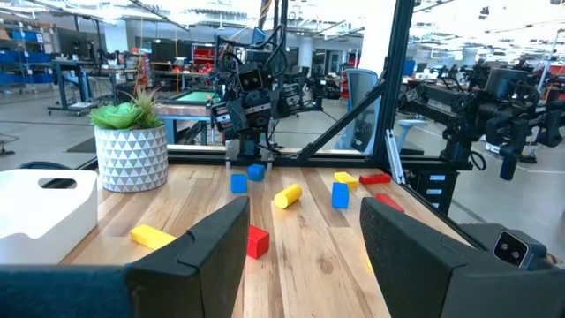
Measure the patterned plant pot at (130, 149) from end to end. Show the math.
Real size: about 12.3 cm
Opposite edges: (130, 131), (131, 192)
Size in pixels = sqrt((131 - 130)^2 + (192 - 131)^2) = 61 px
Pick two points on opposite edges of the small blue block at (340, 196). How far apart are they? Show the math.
Real size: about 5.1 cm
Opposite edges: (340, 183), (340, 208)
Size in pixels = 208 - 183 = 25 px
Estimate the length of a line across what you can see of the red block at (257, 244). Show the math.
Real size: about 3.9 cm
Opposite edges: (257, 258), (259, 229)
Size in pixels = sqrt((259 - 257)^2 + (258 - 229)^2) = 29 px
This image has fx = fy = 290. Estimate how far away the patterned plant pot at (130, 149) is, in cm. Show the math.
Distance from the camera = focal length * real size / size in pixels = 290 * 12.3 / 61 = 58.5 cm
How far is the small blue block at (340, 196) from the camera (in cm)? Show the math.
Distance from the camera = focal length * real size / size in pixels = 290 * 5.1 / 25 = 59.2 cm
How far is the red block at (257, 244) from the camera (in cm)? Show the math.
Distance from the camera = focal length * real size / size in pixels = 290 * 3.9 / 29 = 39.0 cm
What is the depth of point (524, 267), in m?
0.377
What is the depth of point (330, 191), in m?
0.642
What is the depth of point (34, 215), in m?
0.439
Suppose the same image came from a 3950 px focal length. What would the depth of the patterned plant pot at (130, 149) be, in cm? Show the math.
Distance from the camera = focal length * real size / size in pixels = 3950 * 12.3 / 61 = 796.5 cm
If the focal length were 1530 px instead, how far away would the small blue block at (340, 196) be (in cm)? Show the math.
Distance from the camera = focal length * real size / size in pixels = 1530 * 5.1 / 25 = 312.1 cm
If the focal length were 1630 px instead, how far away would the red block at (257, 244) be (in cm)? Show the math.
Distance from the camera = focal length * real size / size in pixels = 1630 * 3.9 / 29 = 219.2 cm
